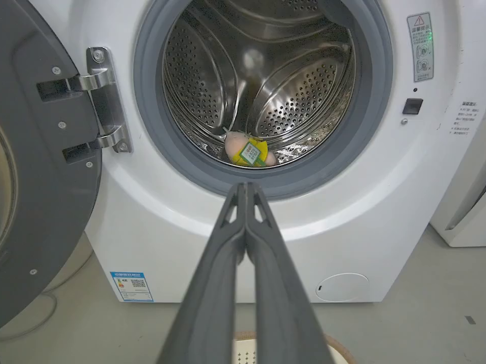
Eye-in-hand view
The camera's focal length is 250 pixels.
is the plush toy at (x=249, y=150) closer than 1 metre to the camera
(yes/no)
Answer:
Yes
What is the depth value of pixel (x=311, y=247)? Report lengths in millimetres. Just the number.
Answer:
462
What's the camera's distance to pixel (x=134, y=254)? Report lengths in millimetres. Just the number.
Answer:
479
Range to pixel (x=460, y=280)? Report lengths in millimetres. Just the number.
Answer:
645
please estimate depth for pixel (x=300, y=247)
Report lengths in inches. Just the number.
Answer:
18.2
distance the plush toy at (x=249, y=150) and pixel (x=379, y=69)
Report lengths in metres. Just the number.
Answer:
0.269
